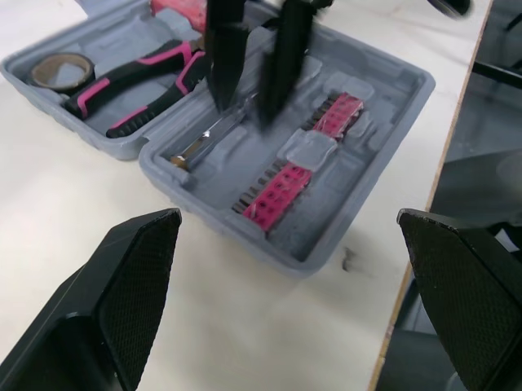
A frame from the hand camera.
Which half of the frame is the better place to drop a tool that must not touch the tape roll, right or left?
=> right
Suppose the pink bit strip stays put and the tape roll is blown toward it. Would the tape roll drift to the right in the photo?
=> yes
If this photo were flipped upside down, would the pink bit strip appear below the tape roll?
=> no
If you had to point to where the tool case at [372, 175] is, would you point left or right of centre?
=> right
